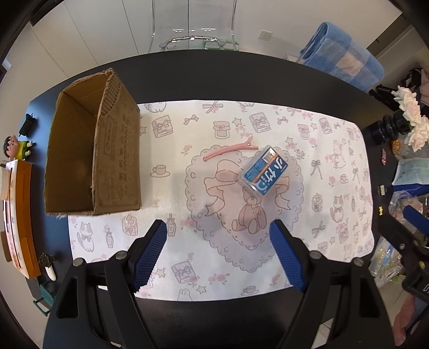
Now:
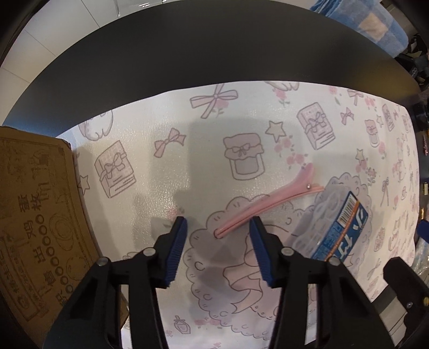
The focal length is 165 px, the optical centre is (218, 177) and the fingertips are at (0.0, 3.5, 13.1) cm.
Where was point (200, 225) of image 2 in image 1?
[198, 153]
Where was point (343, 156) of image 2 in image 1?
[276, 138]
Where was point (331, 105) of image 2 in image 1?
[272, 114]
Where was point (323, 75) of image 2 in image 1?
[274, 99]
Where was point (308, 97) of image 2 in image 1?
[257, 109]
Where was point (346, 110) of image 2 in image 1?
[282, 117]
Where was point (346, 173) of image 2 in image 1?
[277, 147]
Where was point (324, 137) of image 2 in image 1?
[263, 128]
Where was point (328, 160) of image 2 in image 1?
[264, 138]
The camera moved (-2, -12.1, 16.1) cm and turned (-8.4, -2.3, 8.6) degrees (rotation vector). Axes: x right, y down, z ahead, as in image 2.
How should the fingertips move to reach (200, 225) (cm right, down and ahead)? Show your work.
In image 1: (198, 153)
Lens distortion: small
With the camera's turn undone = (198, 153) rotated by (8.4, 2.3, -8.6) degrees = (199, 131)
Shift in y = 131 - 225 = -94 px
Pixels from centre = 131 - 177 = -46 px
Depth = (focal length · move down - pixels from centre · move ahead) / shift = (165 · (-12.1) - (-46) · 16.1) / (-94) = (-1996.5 - (-740.6)) / (-94) = -1255.9 / (-94) = 13.4 cm
Right of the camera = (x - centre x) · depth / focal length = (200 - 218) · 13.4 / 165 = -1.5 cm
Down from the camera = (y - centre y) · depth / focal length = (225 - 177) · 13.4 / 165 = 3.9 cm
Offset = (right, down, depth) - fingertips = (-1.5, 3.9, 13.4) - (0.0, 3.5, 13.1) = (-1.5, 0.4, 0.3) cm
Would the fingertips close on that exact spot? yes
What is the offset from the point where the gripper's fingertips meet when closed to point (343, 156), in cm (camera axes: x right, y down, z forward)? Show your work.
In image 1: (276, 138)
Lens distortion: too large to triangulate
Depth ≈ 13.7 cm
Right of the camera ≈ 13.3 cm
Down from the camera ≈ -2.3 cm
Offset = (right, down, depth) - fingertips = (13.3, -2.3, 13.7) - (0.0, 3.5, 13.1) = (13.3, -5.8, 0.6) cm
Would the fingertips close on that exact spot? no
